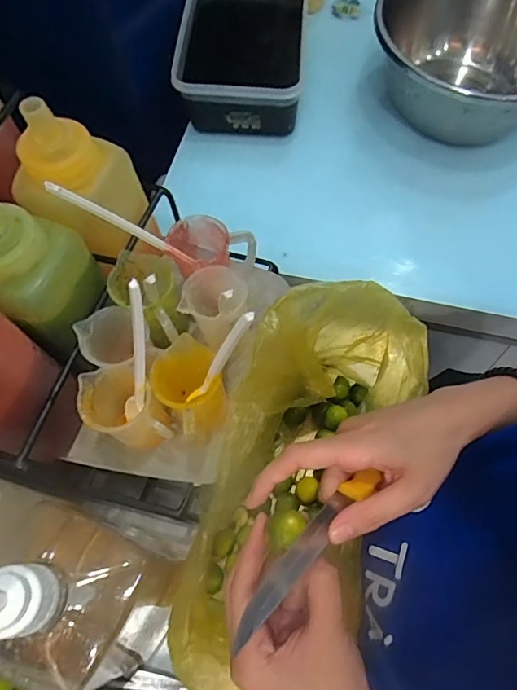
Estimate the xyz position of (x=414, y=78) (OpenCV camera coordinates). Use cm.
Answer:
(18.8, -31.2, 56.6)

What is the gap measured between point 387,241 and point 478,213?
134 millimetres

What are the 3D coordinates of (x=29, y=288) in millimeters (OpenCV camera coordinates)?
(-160, -38, 375)

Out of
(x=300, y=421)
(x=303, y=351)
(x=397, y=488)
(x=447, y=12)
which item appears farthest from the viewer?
(x=447, y=12)

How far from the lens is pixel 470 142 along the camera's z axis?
2.074 feet

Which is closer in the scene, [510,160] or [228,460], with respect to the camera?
[228,460]

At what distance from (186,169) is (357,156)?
0.23m

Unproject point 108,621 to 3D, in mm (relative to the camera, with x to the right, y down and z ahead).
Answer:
(-124, 238, 417)

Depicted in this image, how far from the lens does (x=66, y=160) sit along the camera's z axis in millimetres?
397

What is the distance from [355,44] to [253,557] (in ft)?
2.55

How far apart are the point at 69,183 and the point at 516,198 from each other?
0.54 metres

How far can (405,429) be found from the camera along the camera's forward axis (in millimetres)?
277

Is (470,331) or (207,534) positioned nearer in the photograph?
(207,534)

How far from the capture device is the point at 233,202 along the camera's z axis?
2.018ft

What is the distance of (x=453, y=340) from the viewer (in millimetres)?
600

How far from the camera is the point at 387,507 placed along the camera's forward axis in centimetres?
26.2

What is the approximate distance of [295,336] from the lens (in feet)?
1.45

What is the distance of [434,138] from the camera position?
64.3cm

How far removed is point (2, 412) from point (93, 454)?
10.2cm

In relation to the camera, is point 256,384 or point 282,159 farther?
point 282,159

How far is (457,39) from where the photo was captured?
0.67 metres

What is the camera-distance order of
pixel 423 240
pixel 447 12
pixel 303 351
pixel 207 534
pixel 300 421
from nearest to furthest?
pixel 207 534, pixel 303 351, pixel 300 421, pixel 423 240, pixel 447 12

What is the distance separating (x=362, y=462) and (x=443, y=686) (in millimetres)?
143
